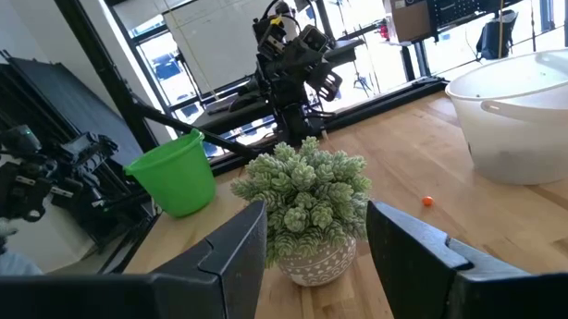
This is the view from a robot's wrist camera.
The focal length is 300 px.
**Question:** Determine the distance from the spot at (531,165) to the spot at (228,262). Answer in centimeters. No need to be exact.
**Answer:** Close to 38 centimeters.

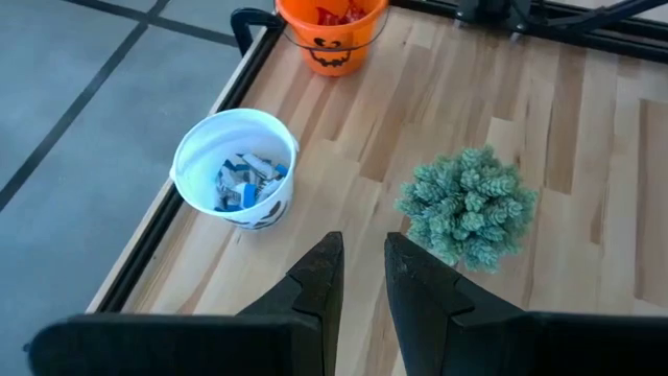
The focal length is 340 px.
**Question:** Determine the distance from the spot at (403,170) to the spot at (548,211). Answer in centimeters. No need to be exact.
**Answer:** Close to 22 centimeters.

